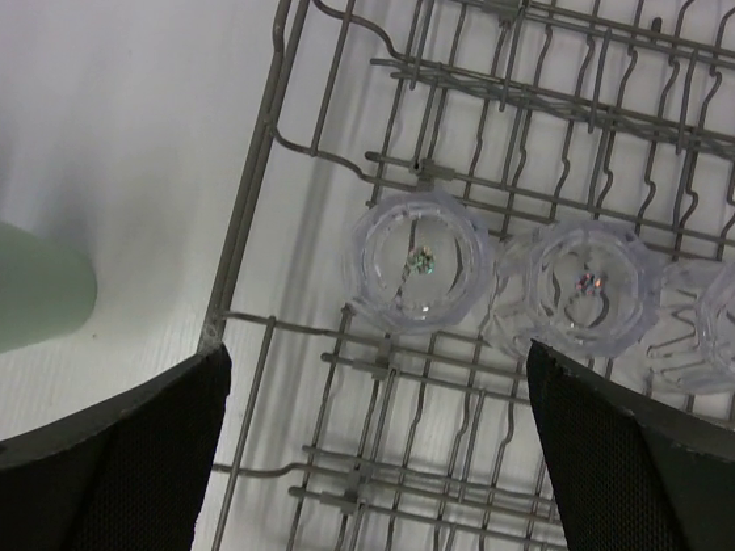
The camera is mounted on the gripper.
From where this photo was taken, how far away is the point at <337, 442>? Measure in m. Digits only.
0.320
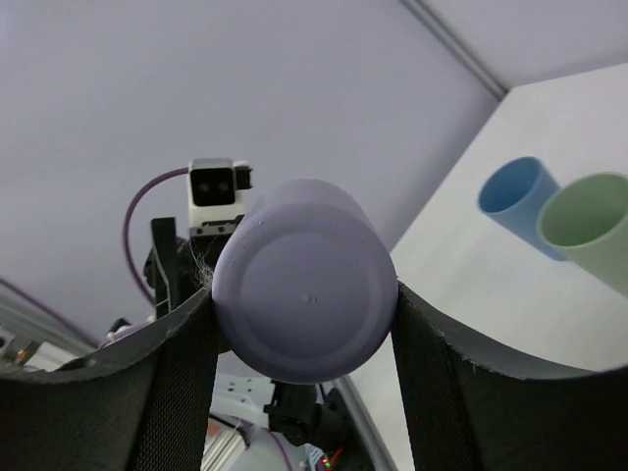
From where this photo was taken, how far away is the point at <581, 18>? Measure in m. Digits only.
0.603
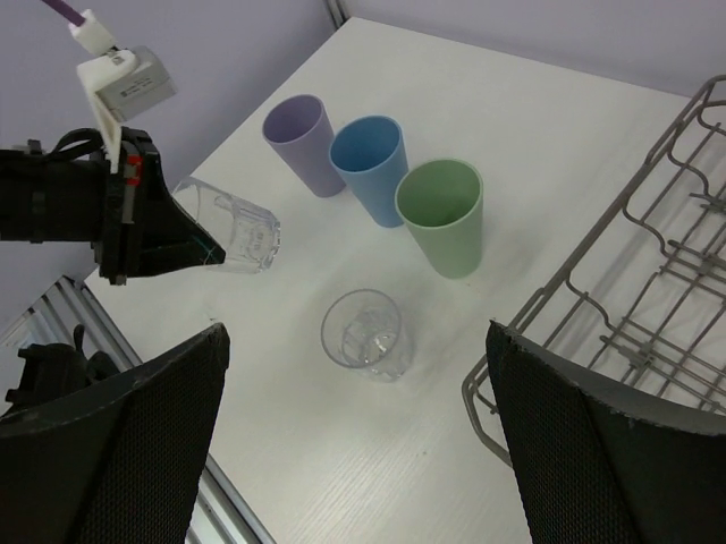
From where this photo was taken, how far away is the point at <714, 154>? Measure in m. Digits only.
0.492
